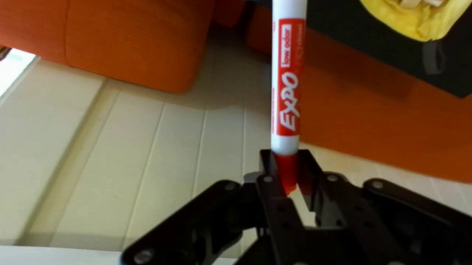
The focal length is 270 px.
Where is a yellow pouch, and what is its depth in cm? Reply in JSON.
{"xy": [423, 22], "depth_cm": 27.9}
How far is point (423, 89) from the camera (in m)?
0.539
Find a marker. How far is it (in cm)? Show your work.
Position in the image: (282, 56)
Edge pixels: (271, 96), (299, 97)
Size in the image = sqrt((299 - 271)^2 + (97 - 96)^2) = 28 px
Real size ≈ 1.5 cm
Distance from the camera = focal length * real size / size in the image = 270 * 1.5 / 28 = 14.5 cm
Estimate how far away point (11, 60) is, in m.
0.467
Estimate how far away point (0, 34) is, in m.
0.406
